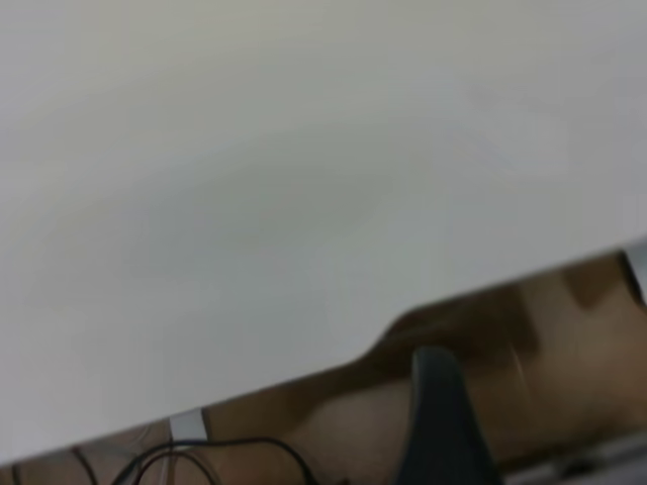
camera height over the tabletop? The camera is 45.2 centimetres above the tabletop.
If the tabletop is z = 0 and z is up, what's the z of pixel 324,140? Pixel 324,140 is 0.0 centimetres above the tabletop.
